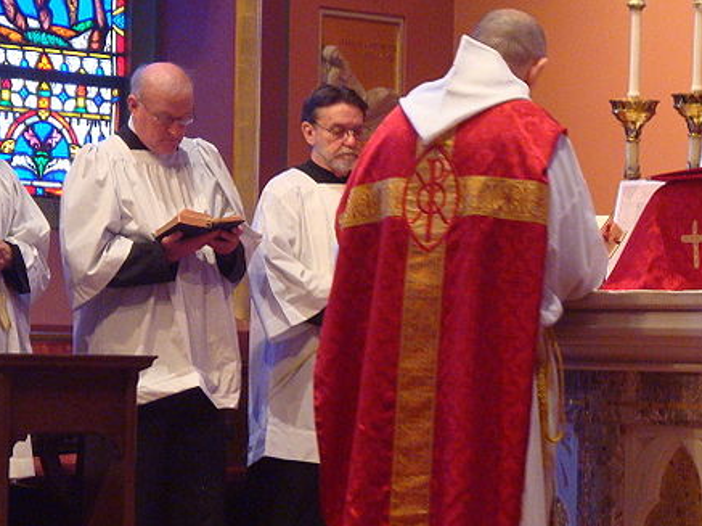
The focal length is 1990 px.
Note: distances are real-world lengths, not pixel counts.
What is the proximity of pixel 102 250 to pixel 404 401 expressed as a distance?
2.59 m

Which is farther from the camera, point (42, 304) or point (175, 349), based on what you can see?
point (42, 304)

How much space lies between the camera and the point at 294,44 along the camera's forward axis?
9358 millimetres

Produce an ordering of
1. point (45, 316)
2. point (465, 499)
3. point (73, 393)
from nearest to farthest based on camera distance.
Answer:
point (465, 499), point (73, 393), point (45, 316)

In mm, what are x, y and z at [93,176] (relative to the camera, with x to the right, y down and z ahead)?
(-853, -288, 6613)

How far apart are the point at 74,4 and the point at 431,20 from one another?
1.75 m

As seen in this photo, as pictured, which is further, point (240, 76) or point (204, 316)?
point (240, 76)

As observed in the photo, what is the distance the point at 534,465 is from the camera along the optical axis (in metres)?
4.04

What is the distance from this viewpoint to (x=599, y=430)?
4388 mm

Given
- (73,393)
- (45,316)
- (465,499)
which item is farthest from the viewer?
(45,316)

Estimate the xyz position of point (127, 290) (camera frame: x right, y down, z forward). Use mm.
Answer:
(-745, 91, 6644)

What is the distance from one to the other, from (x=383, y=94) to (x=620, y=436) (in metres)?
5.10

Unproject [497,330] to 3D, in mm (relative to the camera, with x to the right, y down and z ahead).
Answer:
(299, 138, 4068)

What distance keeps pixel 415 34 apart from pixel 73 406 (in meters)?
4.35

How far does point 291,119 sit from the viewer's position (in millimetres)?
9281

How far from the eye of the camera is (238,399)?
6.93 m

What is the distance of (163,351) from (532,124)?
276cm

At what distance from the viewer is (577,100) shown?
9.34 meters

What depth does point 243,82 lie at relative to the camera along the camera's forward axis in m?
9.00

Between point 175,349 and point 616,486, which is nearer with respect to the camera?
point 616,486

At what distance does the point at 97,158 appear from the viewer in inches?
262

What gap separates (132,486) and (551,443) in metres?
2.24

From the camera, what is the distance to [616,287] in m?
4.52
